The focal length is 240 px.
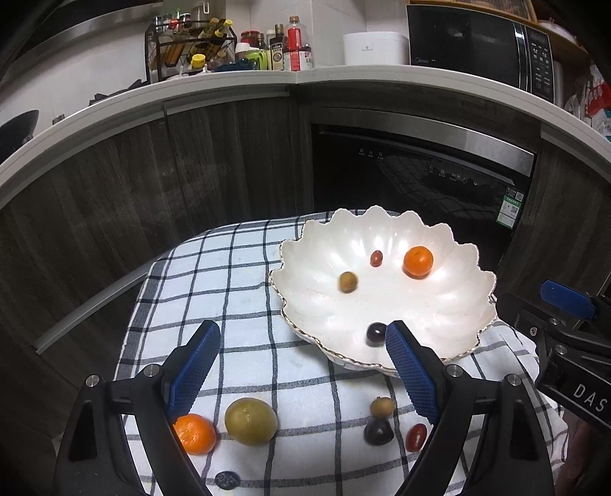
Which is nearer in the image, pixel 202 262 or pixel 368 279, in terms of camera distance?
pixel 368 279

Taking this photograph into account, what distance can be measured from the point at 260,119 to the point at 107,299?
60.7 cm

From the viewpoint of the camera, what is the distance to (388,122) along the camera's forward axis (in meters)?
0.454

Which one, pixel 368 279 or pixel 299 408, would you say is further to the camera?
pixel 368 279

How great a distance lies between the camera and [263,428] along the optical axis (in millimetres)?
158

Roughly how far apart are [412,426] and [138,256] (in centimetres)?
59.8

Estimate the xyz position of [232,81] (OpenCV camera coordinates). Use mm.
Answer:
(-162, -414, 409)

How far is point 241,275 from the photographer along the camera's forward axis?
0.363 meters

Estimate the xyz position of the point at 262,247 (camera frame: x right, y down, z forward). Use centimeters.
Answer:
(-7.1, -2.3, 42.0)

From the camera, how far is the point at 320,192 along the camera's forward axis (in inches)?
29.09

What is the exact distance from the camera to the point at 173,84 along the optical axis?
321mm

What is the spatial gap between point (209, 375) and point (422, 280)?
1.041ft

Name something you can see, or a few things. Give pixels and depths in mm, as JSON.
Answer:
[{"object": "dark grape", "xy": [379, 432], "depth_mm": 156}, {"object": "checked cloth", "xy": [237, 274], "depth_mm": 365}, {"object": "cherry tomato", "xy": [416, 436], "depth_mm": 151}, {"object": "scalloped white bowl", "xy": [382, 305], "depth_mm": 295}, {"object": "green fruit", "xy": [251, 421], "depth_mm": 158}]

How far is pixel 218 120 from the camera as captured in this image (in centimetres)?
46.0

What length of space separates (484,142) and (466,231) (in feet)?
0.710

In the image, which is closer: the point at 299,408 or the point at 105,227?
the point at 299,408

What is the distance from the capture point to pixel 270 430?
162 mm

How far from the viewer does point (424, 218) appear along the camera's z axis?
526mm
